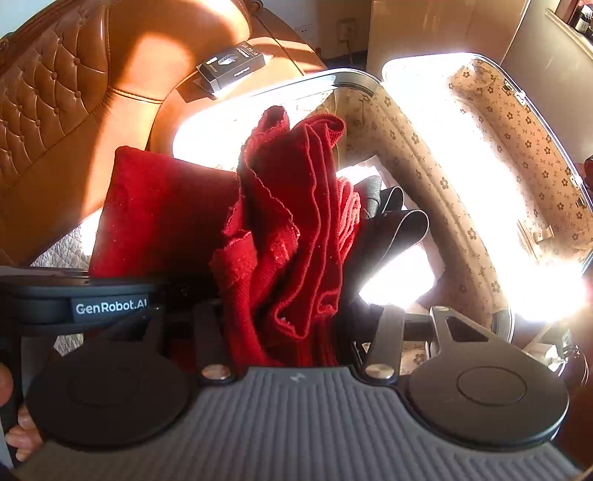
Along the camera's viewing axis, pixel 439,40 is 69 cm out.
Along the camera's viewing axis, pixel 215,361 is 6 cm out.
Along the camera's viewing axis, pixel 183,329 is 8 cm out.
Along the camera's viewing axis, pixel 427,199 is 38 cm out.
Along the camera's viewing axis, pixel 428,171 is 36 cm out.
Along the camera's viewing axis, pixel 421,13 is 65 cm out.
